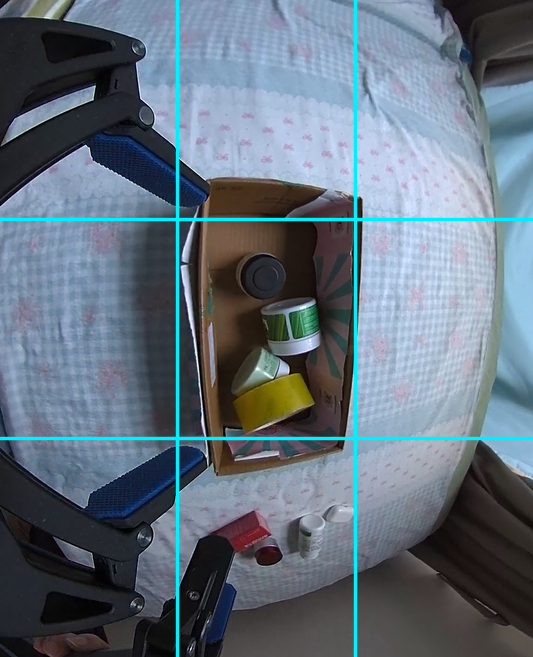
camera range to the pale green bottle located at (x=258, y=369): 32.1 cm
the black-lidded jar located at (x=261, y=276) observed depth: 32.0 cm
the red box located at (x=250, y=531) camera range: 39.5 cm
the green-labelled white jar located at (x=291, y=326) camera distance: 32.3 cm
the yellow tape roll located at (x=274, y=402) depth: 30.6 cm
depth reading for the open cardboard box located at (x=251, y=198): 28.8 cm
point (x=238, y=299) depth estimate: 36.6 cm
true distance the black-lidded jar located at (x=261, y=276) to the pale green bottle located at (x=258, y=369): 10.5 cm
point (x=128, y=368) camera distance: 33.9 cm
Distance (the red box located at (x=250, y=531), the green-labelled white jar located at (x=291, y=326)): 35.6 cm
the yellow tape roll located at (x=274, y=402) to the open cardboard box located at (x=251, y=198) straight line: 22.5 cm
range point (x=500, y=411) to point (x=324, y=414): 80.4 cm
